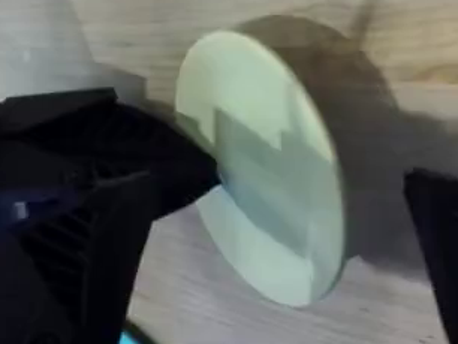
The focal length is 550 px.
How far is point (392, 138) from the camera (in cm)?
21.8
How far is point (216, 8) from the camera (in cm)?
23.8
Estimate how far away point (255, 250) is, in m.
0.243
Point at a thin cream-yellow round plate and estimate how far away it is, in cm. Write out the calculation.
Pixel: (247, 114)
Opposite edges: (232, 31), (296, 305)
Span in the image = sqrt((296 - 232)^2 + (305 - 31)^2) = 281 px
True span ≈ 11.5 cm
Depth = focal length * true span / span in the image = 550 * 11.5 / 281 = 22.5 cm
